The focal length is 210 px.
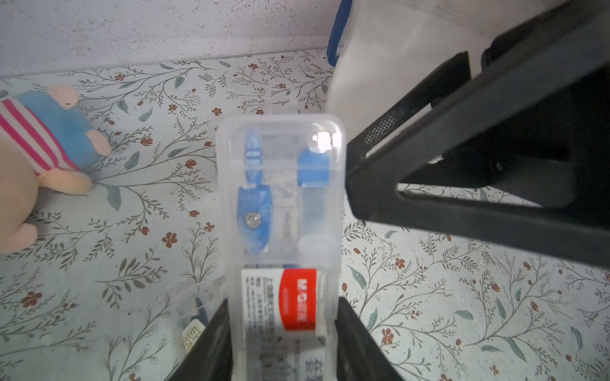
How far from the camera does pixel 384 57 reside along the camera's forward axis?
215mm

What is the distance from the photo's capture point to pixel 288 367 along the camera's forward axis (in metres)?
0.075

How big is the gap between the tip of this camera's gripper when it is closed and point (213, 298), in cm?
16.8

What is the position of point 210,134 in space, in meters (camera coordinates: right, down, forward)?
(-0.124, -0.077, 0.331)

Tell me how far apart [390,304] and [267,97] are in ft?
1.179

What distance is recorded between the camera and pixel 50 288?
0.211m

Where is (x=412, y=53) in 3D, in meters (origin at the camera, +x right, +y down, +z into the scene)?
(0.116, -0.119, 0.202)

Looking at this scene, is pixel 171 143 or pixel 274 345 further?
pixel 171 143

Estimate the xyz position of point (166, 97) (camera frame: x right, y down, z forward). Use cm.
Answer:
(-20.4, -14.0, 35.3)

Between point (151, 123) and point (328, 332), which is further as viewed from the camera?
point (151, 123)

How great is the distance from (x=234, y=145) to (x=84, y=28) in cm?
47.9

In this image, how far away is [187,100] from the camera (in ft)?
1.172

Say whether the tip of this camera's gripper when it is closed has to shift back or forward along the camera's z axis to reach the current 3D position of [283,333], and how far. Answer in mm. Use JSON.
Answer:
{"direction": "back", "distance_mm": 22}

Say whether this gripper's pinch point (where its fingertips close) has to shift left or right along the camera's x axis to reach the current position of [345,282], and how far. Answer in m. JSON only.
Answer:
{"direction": "right", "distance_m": 0.066}

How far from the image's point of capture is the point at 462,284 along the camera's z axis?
28.5 cm

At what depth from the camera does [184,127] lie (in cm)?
33.0

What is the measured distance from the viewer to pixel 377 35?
20.4 centimetres

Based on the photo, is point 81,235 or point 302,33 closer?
point 81,235

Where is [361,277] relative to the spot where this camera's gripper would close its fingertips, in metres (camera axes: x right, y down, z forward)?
(0.088, 0.055, 0.172)

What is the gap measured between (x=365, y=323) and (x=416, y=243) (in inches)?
5.15

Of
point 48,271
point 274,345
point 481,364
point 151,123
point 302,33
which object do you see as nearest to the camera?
point 274,345

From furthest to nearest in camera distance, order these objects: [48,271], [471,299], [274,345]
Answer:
[471,299] > [48,271] > [274,345]

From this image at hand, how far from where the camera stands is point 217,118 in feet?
1.148

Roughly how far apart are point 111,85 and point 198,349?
1.421 feet

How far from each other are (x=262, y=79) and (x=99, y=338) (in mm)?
416

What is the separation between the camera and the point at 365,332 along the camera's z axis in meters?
0.071

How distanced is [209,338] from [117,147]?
32.4 cm
